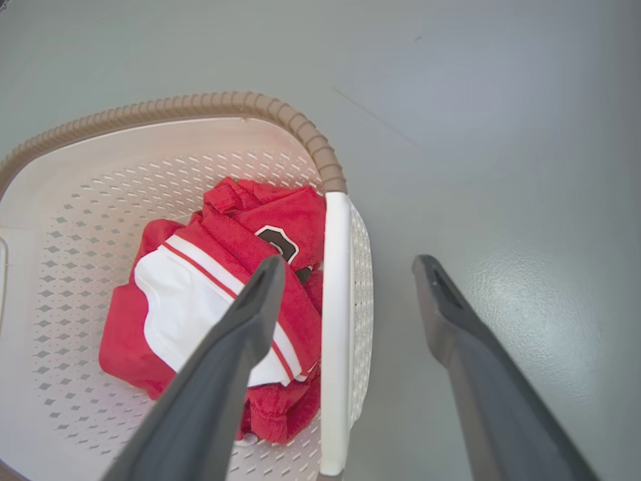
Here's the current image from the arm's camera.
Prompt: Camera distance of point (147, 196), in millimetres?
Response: ~288 millimetres

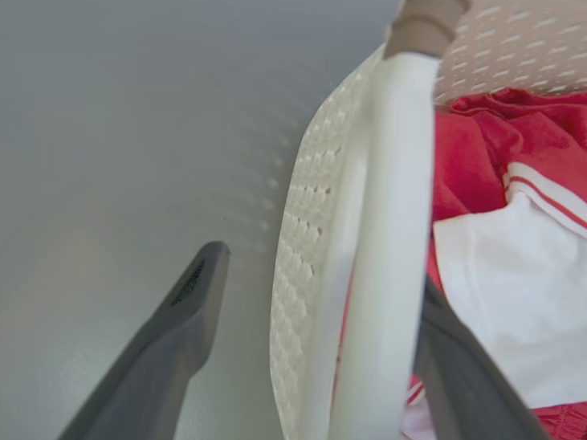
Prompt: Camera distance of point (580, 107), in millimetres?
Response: ~174 millimetres

